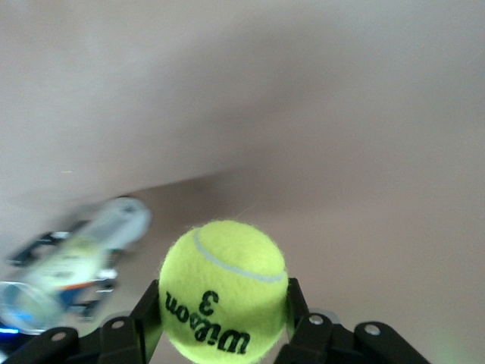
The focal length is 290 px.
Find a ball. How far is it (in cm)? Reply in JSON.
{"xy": [223, 283], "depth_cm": 11.5}
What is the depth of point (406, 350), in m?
0.093
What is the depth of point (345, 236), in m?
0.430
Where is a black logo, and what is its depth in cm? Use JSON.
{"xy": [202, 327], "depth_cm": 11.6}
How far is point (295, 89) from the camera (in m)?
0.336
